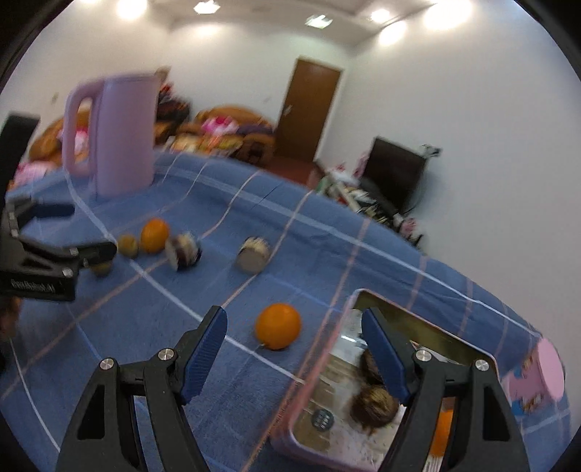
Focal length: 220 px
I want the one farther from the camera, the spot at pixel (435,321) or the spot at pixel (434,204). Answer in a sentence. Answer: The spot at pixel (434,204) is more distant.
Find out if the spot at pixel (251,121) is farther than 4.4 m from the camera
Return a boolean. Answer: false
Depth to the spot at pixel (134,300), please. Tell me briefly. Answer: 0.165 m.
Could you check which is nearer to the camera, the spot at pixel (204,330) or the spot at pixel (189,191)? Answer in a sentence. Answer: The spot at pixel (204,330) is closer to the camera.
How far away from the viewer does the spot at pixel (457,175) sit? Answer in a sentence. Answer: The spot at pixel (457,175) sits about 1.031 m away.
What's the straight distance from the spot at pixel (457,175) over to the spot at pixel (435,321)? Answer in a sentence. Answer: It comes to 1.277 m.
